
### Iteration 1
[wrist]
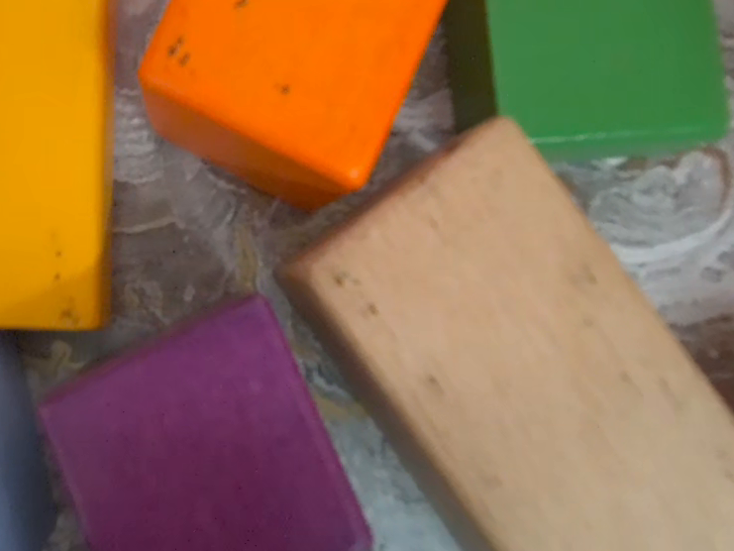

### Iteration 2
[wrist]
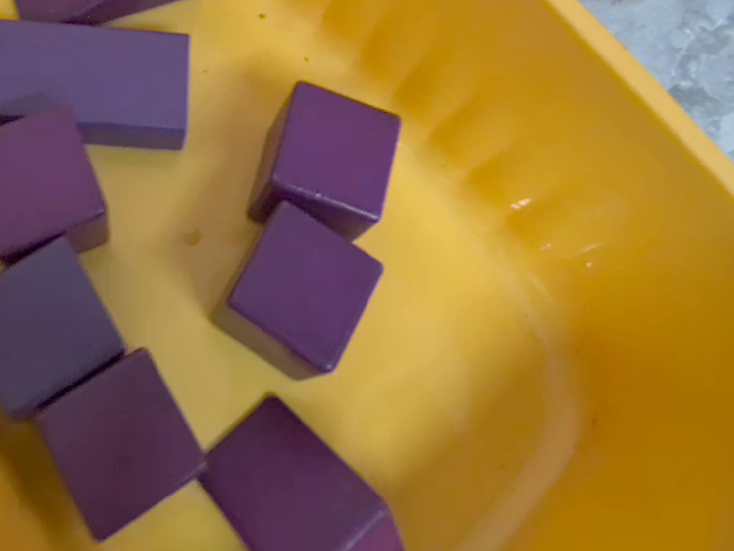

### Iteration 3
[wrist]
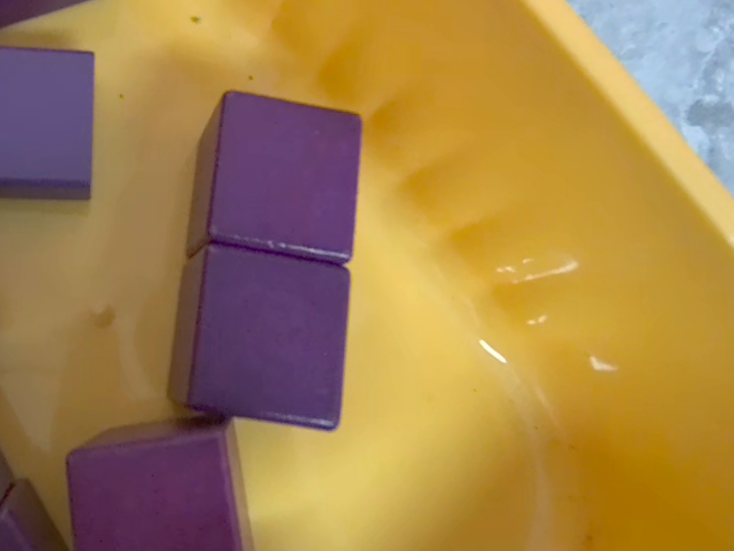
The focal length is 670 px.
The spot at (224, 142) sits 5.0 inches from the camera.
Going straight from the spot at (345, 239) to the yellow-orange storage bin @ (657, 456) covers 2.9 inches.
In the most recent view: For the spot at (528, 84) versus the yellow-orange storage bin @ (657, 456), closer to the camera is the spot at (528, 84).
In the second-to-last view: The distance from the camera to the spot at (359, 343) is 7.8 inches.
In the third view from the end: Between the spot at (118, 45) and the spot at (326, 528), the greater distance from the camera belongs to the spot at (118, 45).
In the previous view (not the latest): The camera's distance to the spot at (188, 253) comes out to 7.2 inches.
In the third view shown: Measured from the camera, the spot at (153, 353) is 5.8 inches away.
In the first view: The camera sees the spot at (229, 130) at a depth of 3.0 inches.
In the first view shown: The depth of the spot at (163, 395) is 2.9 inches.
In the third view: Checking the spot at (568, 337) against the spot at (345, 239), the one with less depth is the spot at (345, 239).
